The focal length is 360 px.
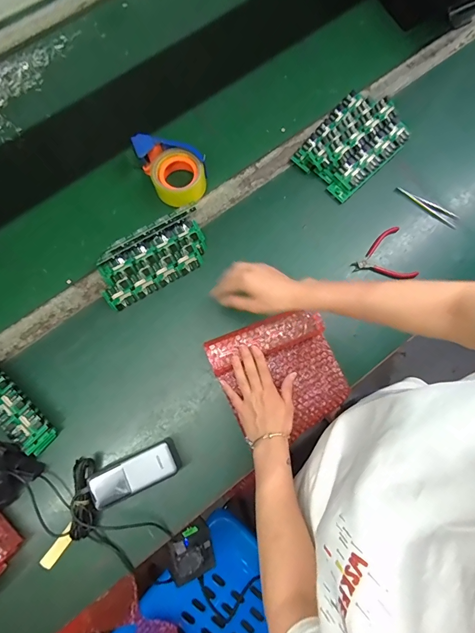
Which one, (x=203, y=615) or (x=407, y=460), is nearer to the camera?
(x=407, y=460)

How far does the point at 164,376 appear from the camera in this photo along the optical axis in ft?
2.048

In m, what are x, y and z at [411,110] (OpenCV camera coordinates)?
(0.458, -0.542, 0.944)

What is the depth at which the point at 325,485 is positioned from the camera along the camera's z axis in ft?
1.412

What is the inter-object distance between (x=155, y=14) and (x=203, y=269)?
589 millimetres

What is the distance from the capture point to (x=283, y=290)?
1.652 ft

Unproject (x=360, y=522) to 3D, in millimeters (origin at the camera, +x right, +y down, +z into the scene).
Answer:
(95, 160, 275)

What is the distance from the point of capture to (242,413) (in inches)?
22.75

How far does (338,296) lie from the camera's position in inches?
18.66

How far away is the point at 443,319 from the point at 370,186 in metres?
0.383

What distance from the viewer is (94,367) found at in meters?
0.613

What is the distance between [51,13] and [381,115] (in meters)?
0.731

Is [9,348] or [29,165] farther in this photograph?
[29,165]

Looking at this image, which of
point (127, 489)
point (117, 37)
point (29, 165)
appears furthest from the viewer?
point (117, 37)

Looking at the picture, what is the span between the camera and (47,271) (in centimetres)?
65.9

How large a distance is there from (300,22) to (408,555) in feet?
2.895

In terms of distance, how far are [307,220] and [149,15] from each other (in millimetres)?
589

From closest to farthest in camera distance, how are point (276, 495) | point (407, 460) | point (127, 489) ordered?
point (407, 460) → point (276, 495) → point (127, 489)

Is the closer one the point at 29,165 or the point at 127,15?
the point at 29,165

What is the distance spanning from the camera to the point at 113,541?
557 millimetres

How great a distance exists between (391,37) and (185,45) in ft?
1.530

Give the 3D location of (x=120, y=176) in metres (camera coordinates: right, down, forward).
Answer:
(-0.228, -0.273, 0.697)

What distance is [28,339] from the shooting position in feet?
2.028
